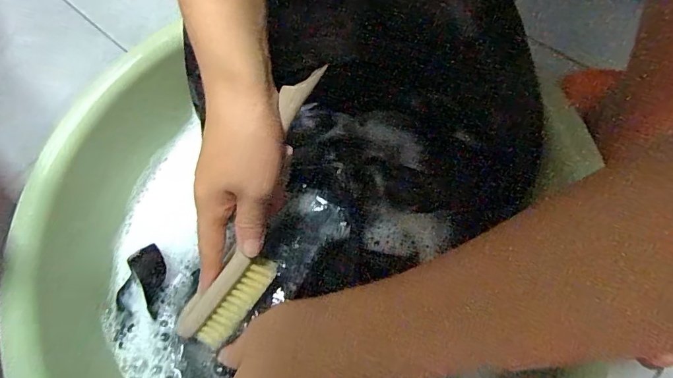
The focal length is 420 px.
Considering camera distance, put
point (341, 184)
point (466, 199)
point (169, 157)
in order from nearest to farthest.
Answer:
point (466, 199) < point (341, 184) < point (169, 157)

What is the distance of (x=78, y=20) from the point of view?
621 mm

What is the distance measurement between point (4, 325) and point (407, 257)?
27.3 cm

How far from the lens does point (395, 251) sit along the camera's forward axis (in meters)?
0.327

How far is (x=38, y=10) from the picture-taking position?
23.27 inches

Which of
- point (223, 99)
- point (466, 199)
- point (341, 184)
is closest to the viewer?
point (223, 99)

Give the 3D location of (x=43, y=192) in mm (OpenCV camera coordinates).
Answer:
(-212, 3, 303)

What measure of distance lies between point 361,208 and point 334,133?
0.067 m

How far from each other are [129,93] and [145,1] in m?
0.319

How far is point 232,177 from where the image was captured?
0.855 ft

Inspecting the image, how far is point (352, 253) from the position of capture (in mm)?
332

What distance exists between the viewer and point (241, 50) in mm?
245

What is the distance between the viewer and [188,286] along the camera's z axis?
0.342m

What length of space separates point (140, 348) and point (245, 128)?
0.639 feet

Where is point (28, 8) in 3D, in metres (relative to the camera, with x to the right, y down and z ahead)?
(-0.431, -0.253, 0.586)

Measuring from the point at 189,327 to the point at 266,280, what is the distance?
65 mm

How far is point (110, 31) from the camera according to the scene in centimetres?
55.6

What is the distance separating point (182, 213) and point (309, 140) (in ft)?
0.467

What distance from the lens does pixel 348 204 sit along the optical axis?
13.54 inches

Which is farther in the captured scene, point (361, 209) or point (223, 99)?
point (361, 209)

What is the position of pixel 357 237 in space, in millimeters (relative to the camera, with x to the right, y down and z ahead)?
(17, 39, 336)

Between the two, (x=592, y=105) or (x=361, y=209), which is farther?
(x=361, y=209)
